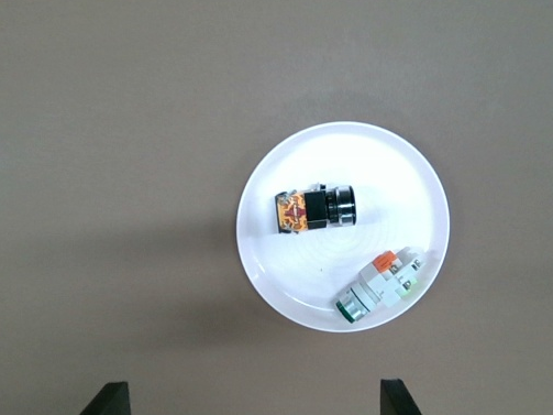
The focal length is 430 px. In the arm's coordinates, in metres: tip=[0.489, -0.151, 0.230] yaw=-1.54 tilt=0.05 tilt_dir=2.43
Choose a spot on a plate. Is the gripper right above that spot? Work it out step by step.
Plate: pixel (298, 272)
Where the gripper would land: (276, 261)
Gap right in the picture ~ 0.020 m
Gap up in the picture ~ -0.012 m
Picture right, in the arm's axes = (cos(yaw), sin(yaw)) = (cos(-1.54), sin(-1.54)) = (0.031, -1.000)
Picture up, in the arm's axes = (-sin(yaw), cos(yaw)) = (1.000, 0.031)
Move = gap right * picture right + gap up * picture up = 0.020 * (0.031, -1.000) + (-0.012) * (1.000, 0.031) = (-0.011, -0.020) m
Goal = tip + move = (0.489, -0.151) + (-0.011, -0.020) = (0.478, -0.171) m
Distance to move = sqrt((-0.011)**2 + (-0.020)**2) = 0.023 m
Lined up (within 0.02 m)? 0.023 >= 0.02, so no
